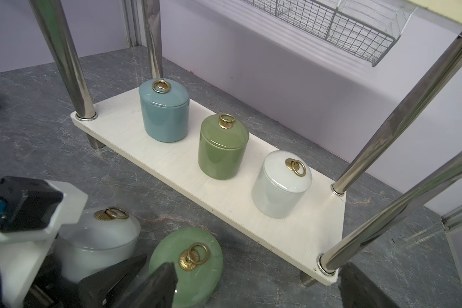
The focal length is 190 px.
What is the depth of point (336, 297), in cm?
32.8
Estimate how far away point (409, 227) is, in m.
0.495
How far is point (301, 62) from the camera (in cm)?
51.7
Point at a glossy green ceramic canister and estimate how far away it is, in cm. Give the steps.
Position in the image: (193, 283)
Endpoints: (169, 234), (207, 300)
Apparent span = √((207 − 169)² + (300 − 234)²) = 76 px
Physical span ≈ 8.0 cm
Distance from the camera = focal length × physical span ÷ apparent span = 190 × 8.0 ÷ 76 = 20.0 cm
